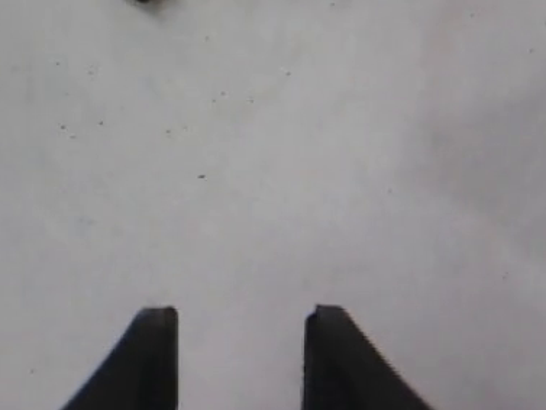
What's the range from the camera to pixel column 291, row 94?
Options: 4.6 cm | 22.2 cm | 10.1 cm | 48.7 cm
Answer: 22.2 cm
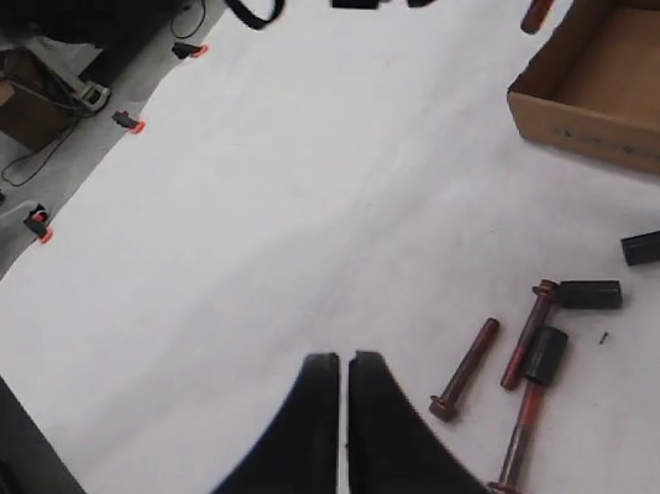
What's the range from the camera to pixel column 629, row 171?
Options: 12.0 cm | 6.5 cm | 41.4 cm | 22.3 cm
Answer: 41.4 cm
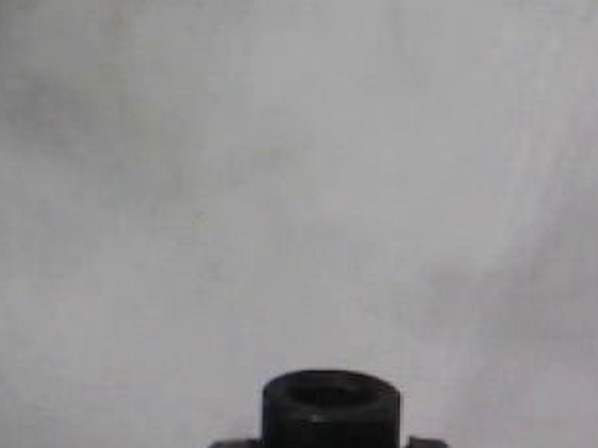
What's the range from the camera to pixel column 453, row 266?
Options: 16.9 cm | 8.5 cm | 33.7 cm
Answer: 33.7 cm
